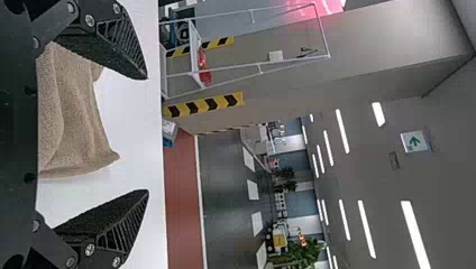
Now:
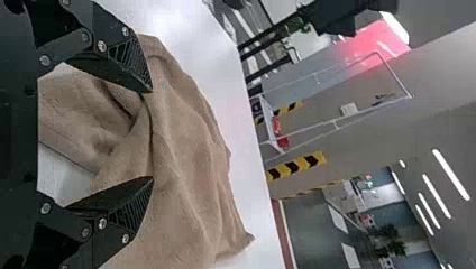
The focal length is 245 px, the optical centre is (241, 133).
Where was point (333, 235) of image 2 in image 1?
[241, 172]
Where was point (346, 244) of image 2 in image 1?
[251, 181]
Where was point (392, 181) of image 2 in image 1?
[300, 132]
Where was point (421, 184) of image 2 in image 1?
[321, 137]
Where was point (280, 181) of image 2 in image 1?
[197, 116]
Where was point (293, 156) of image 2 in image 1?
[213, 93]
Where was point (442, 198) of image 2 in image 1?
[332, 150]
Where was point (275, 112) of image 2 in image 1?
[203, 44]
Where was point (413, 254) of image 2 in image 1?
[300, 191]
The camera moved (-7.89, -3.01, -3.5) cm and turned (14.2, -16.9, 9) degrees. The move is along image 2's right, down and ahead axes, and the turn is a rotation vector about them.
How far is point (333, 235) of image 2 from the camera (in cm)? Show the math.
Same point in image 1: (241, 172)
Lens distortion: small
Corrected for the turn = (241, 172) rotated by (-14.2, 16.9, -9) degrees = (331, 236)
Parallax in x = 331 - 333 = -2 px, too small to triangulate
Estimated depth ≈ 533.5 cm
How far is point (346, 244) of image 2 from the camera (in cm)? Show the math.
Same point in image 1: (251, 181)
Lens distortion: small
Corrected for the turn = (251, 181) rotated by (-14.2, 16.9, -9) degrees = (345, 246)
Parallax in y = 246 - 244 = 2 px, too small to triangulate
Estimated depth ≈ 619.7 cm
